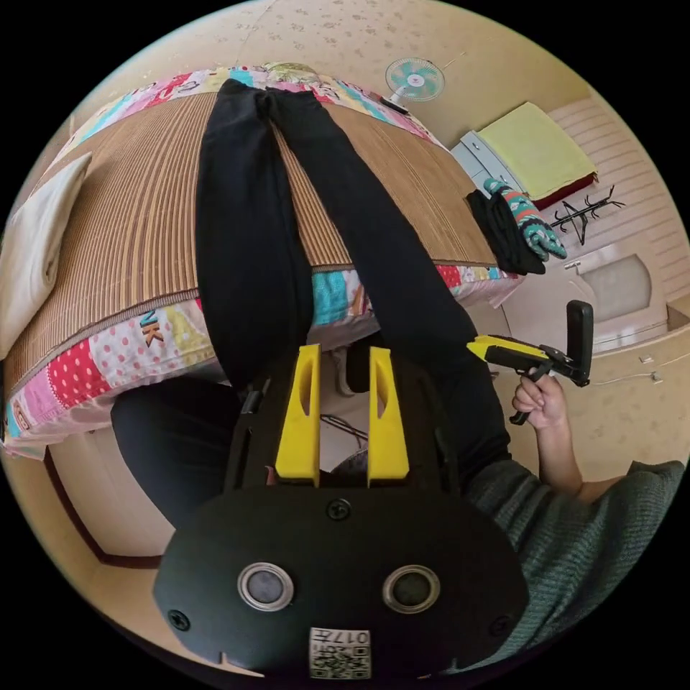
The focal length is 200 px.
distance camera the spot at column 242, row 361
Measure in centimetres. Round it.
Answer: approx. 23 cm
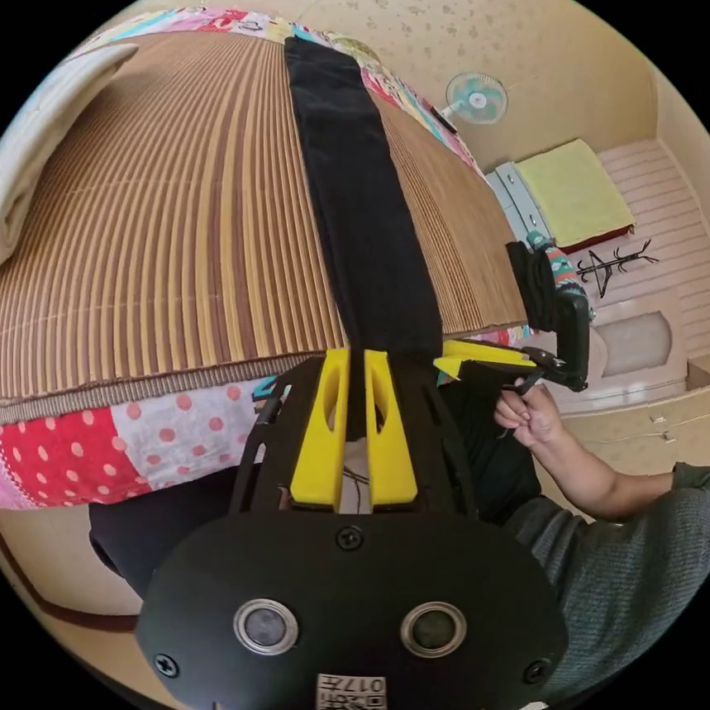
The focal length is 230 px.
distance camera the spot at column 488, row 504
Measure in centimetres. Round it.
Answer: approx. 39 cm
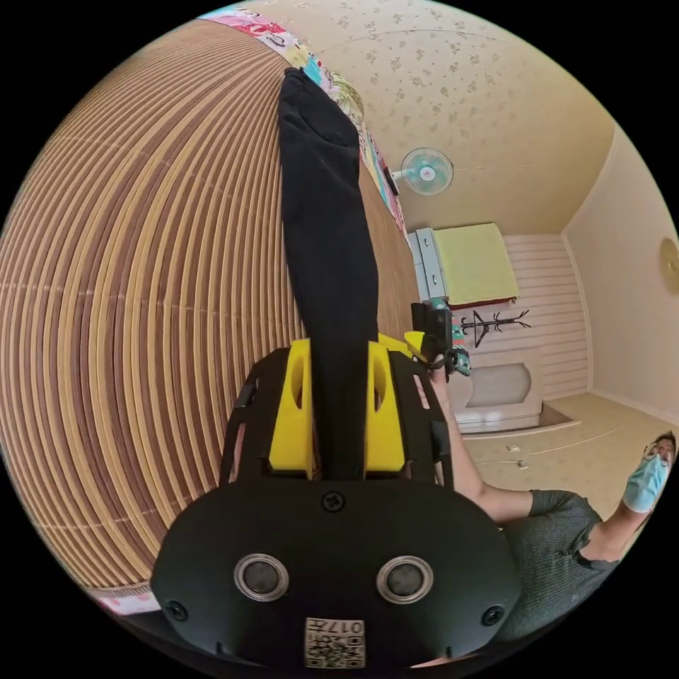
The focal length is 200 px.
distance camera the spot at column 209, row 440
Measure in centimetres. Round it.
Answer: approx. 10 cm
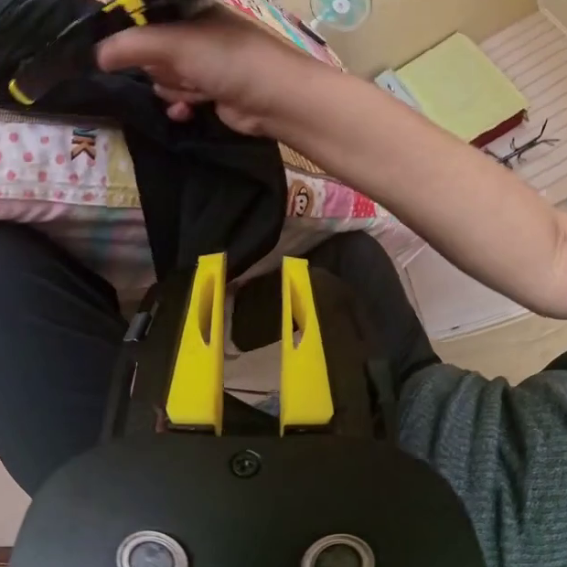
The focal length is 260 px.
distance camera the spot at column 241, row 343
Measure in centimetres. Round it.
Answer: approx. 87 cm
